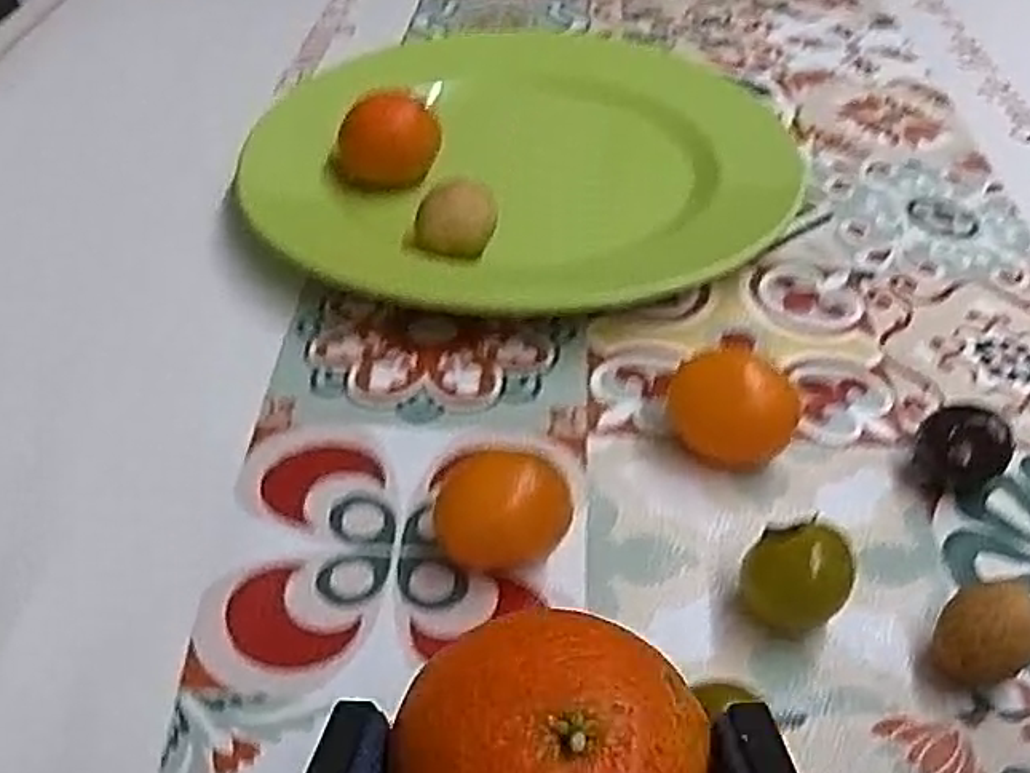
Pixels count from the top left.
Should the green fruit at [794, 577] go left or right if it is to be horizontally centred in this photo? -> Left.
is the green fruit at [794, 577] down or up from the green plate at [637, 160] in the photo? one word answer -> Down.
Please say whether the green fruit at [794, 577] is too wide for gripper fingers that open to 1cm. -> Yep.
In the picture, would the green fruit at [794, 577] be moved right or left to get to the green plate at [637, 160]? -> Left.
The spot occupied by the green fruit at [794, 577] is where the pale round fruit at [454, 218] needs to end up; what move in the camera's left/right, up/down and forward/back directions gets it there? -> Right: 9.0cm / down: 11.1cm / back: 9.4cm.
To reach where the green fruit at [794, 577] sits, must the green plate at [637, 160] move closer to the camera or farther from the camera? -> Closer.
